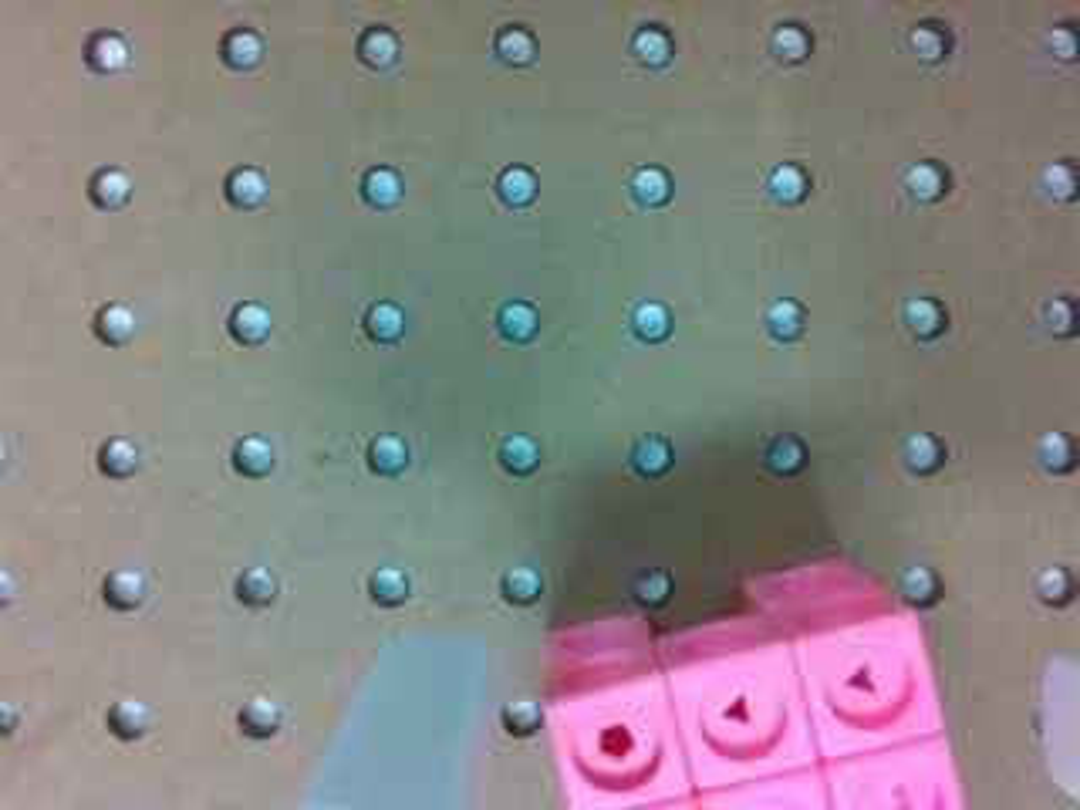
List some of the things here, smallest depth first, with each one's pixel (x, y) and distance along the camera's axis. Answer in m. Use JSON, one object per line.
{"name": "pink plastic cube", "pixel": [919, 774], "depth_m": 0.158}
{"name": "pink plastic cube", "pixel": [862, 656], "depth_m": 0.158}
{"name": "pink plastic cube", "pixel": [734, 686], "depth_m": 0.159}
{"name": "pink plastic cube", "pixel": [612, 730], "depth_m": 0.161}
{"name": "pink plastic cube", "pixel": [808, 582], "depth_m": 0.186}

